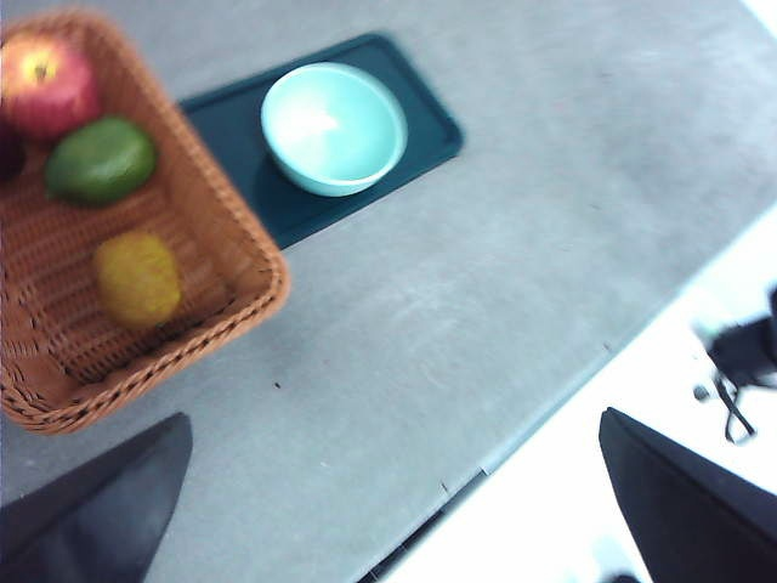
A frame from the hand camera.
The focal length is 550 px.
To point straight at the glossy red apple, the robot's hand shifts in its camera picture up.
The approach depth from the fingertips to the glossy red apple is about 0.312 metres.
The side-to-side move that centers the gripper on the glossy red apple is 0.249 metres to the left.
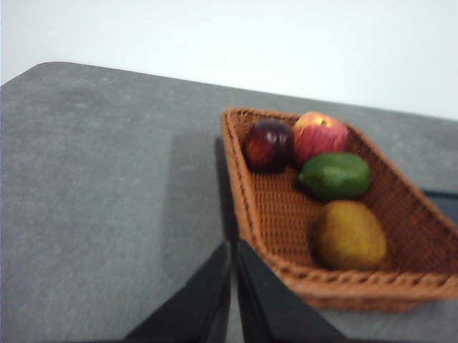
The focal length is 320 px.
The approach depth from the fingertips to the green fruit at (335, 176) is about 0.219 metres.
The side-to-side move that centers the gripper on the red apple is 0.100 metres to the right.
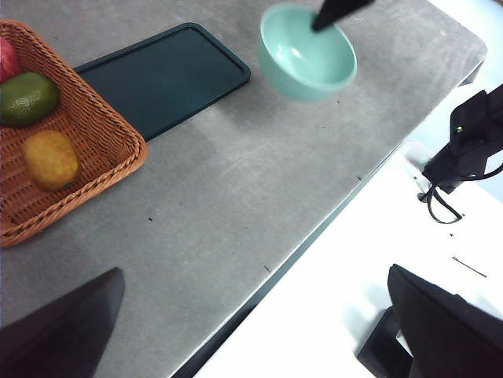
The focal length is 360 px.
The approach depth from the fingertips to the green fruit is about 0.332 metres.
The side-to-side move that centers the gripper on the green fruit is 0.275 metres to the left.
